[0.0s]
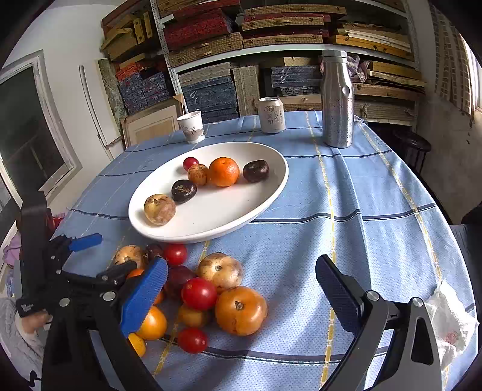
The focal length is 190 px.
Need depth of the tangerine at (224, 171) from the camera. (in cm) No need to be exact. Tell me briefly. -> The camera is 27 centimetres from the tangerine at (224, 171).
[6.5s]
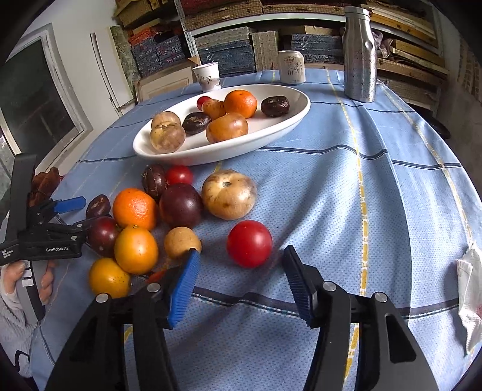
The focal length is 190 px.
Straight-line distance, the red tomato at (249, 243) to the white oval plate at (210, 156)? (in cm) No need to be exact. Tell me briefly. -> My estimate is 9 centimetres.
